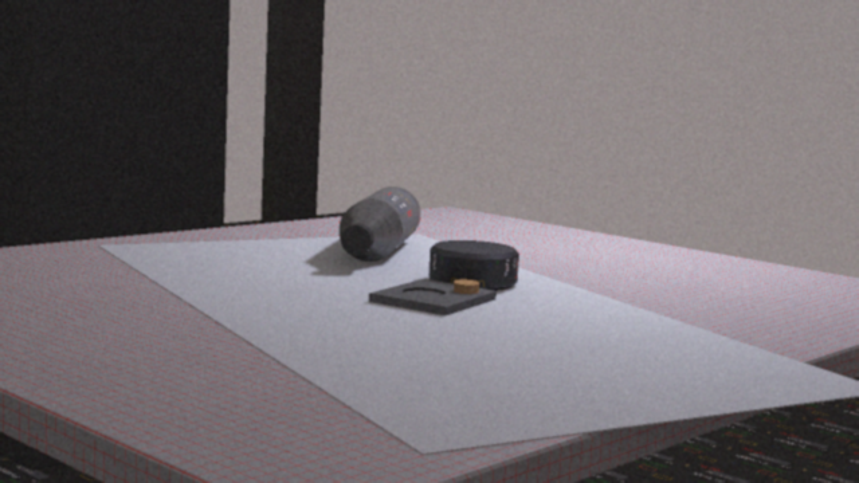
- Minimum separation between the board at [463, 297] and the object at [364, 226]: 0.08 m
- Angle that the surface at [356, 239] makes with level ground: 90 degrees
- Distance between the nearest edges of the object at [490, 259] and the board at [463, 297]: 0.01 m
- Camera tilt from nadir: 81 degrees
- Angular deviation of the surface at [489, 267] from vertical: 0 degrees
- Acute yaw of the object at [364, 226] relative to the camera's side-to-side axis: 81 degrees
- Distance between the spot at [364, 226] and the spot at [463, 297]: 0.17 m
